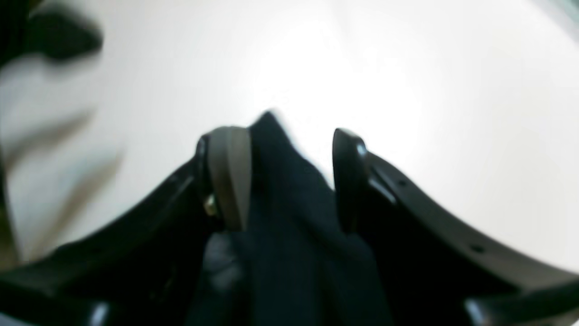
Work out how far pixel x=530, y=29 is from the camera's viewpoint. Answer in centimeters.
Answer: roughly 26.8 cm
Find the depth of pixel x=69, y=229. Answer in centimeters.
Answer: roughly 22.2 cm
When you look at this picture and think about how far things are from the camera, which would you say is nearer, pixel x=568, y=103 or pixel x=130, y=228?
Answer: pixel x=130, y=228
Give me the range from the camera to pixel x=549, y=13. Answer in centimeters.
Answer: roughly 27.0 cm
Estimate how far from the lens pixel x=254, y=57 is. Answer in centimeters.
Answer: roughly 29.1 cm
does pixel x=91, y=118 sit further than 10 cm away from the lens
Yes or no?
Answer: yes
